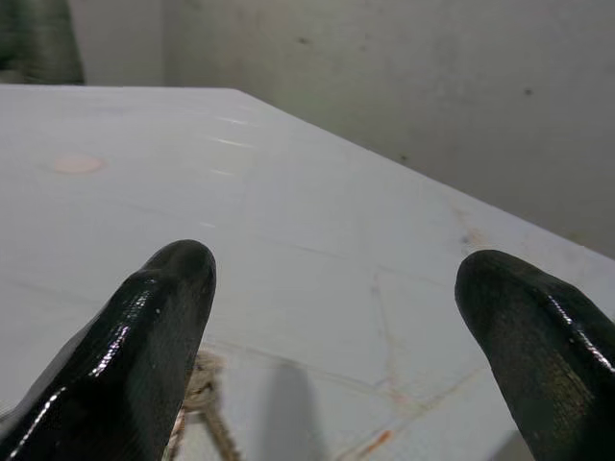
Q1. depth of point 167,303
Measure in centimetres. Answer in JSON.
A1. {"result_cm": 7.0}

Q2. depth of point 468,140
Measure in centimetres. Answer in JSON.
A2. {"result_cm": 79.6}

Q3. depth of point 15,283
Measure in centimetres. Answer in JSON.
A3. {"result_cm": 21.7}

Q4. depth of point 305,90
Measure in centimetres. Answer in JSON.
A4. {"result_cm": 97.2}

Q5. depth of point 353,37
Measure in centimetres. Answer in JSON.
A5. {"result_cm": 85.8}

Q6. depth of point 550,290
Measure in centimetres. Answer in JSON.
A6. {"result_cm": 7.3}

